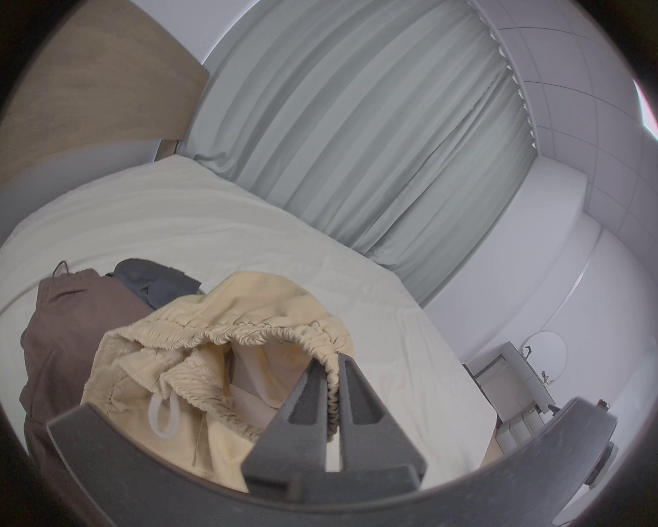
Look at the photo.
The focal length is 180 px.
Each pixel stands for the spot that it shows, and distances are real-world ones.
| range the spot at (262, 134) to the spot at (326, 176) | 455 mm |
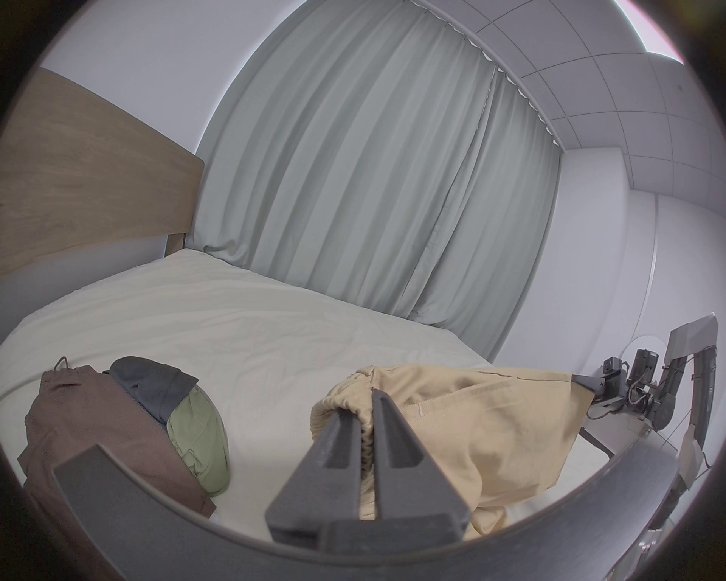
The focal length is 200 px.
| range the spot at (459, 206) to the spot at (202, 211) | 1551 mm |
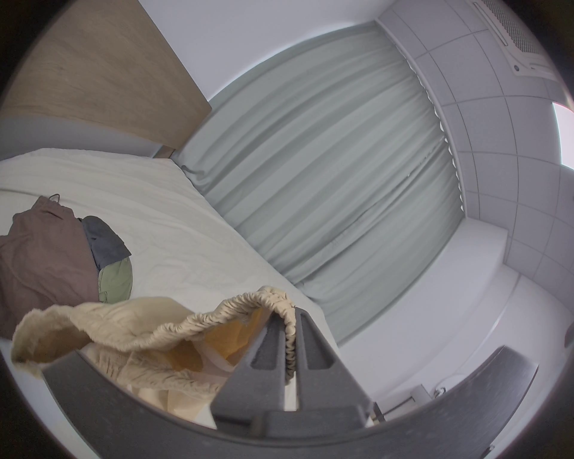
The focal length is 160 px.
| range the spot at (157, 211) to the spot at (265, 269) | 813 mm |
